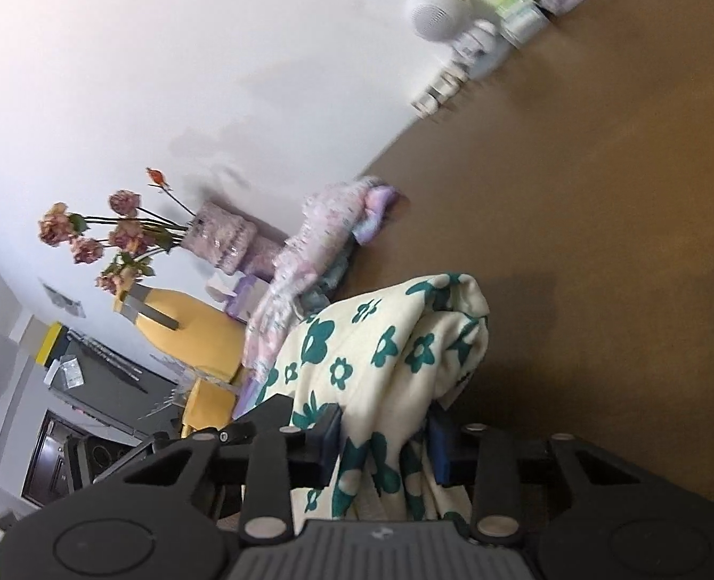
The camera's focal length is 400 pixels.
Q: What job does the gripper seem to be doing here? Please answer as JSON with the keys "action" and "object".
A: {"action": "picking up or moving", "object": "cream cloth with green flowers"}
Q: depth from camera for the point at (630, 58)
Answer in cm.
A: 19.0
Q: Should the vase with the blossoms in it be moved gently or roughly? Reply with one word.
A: Gently
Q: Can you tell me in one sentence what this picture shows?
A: A black gripper holds a cream cloth with green flowers over a brown surface, with another patterned cloth, a yellow object and a vase of flowers in the tilted background.
Q: So how far away from us is the point at pixel (192, 332) in this picture in cm?
A: 76.3
